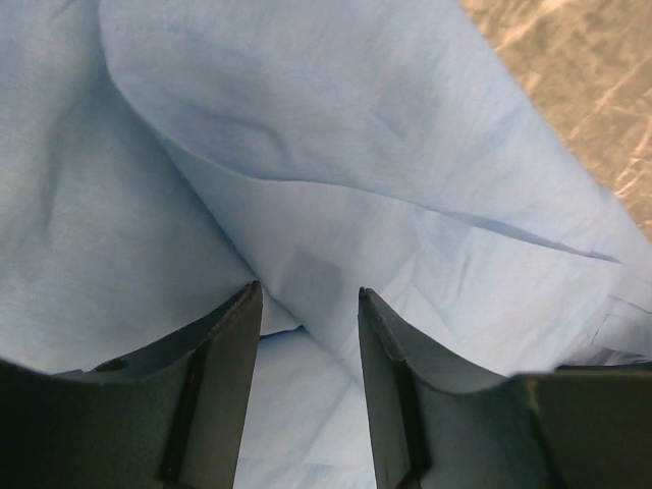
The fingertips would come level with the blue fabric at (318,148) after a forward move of 4.6 cm.
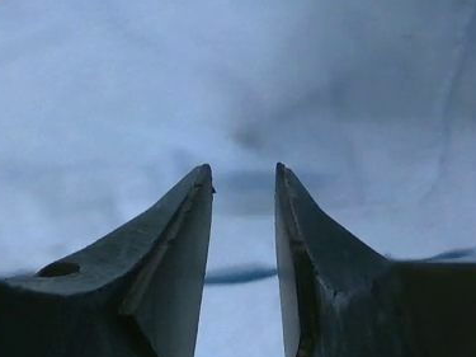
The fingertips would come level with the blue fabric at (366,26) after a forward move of 4.1 cm.
